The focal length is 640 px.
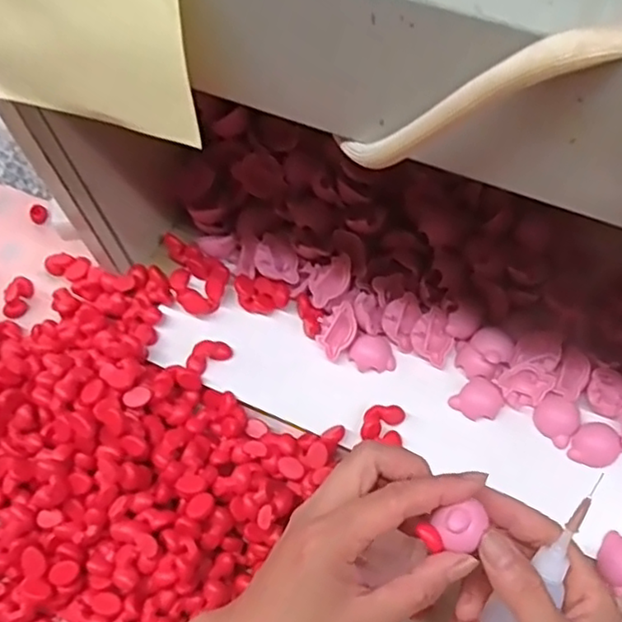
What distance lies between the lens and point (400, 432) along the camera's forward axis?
0.399 metres

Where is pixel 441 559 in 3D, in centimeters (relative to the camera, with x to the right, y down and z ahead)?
(6.2, 11.8, 28.2)

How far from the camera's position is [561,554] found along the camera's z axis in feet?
0.932

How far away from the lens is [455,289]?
16.92 inches

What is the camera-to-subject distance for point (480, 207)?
0.471 m

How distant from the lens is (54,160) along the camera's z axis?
399mm

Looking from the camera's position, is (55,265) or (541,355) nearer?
(541,355)

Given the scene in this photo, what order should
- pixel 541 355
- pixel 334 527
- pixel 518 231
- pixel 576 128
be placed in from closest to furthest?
1. pixel 576 128
2. pixel 334 527
3. pixel 541 355
4. pixel 518 231

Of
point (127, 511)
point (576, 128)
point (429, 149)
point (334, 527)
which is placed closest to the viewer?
point (576, 128)

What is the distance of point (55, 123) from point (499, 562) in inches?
12.85

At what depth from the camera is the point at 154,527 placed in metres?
0.364

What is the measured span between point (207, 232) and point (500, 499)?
29.5 cm

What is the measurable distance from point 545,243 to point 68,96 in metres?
0.308

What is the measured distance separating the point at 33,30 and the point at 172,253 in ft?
0.728

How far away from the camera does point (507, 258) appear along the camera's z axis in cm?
44.1

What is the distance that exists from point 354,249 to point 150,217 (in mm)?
151

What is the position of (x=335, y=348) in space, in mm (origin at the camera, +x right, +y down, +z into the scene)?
(18, 28, 430)

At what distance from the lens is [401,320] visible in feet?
1.411

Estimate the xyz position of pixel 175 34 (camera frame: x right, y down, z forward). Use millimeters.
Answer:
(-43, -89, 240)

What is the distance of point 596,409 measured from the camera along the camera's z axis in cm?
38.6

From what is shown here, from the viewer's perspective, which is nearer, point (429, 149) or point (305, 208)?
point (429, 149)

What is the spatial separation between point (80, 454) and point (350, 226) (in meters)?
0.224
